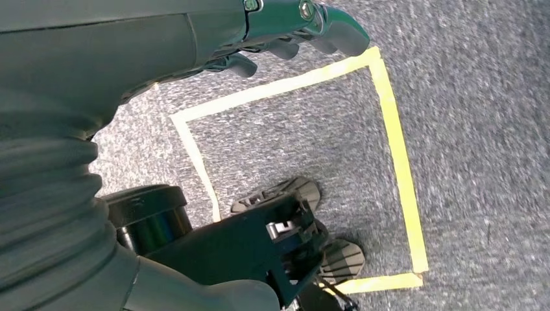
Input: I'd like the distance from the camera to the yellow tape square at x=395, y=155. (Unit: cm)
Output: Estimated at 49.7 cm.
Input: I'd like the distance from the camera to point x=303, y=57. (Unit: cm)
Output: Estimated at 52.7 cm.
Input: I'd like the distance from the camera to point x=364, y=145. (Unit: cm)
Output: Estimated at 50.8 cm.
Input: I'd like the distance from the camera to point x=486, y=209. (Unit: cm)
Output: Estimated at 46.3 cm.
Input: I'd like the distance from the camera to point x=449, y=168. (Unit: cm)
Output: Estimated at 47.4 cm.
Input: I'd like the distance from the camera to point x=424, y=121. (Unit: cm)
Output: Estimated at 48.0 cm.
